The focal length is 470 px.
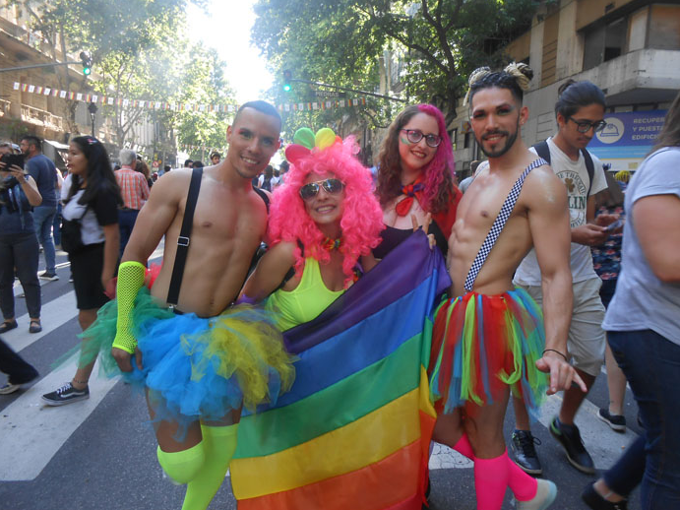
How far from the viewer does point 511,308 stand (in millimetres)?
2225

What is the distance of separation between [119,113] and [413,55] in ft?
69.7

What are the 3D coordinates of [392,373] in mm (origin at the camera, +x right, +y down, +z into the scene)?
(253, 574, 2263)

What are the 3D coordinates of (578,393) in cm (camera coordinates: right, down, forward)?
(155, 90, 304)

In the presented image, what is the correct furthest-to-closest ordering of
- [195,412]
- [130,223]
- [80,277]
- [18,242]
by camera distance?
[130,223]
[18,242]
[80,277]
[195,412]

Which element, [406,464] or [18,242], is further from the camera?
[18,242]

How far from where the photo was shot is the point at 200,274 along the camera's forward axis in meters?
2.33

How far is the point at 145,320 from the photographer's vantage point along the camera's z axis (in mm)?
2194

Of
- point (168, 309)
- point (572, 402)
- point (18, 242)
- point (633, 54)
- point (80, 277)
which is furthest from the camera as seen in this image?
point (633, 54)

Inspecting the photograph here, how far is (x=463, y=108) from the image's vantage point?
24.0m

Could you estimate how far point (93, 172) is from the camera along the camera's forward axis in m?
4.05

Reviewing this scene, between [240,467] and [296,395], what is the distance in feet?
1.62

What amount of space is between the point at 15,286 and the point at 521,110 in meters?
8.33

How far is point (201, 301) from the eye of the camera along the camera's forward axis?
2.34 meters

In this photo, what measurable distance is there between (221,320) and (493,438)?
4.74 feet

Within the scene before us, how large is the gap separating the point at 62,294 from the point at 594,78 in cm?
1533

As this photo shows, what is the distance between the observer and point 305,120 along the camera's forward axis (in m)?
39.5

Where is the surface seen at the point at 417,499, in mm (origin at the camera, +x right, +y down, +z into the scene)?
(375, 1178, 2248)

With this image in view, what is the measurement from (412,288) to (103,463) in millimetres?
2375

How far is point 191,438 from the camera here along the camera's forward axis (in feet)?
6.97

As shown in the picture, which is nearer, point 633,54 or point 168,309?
point 168,309

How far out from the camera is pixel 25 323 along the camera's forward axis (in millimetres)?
5789

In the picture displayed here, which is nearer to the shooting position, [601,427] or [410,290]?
[410,290]
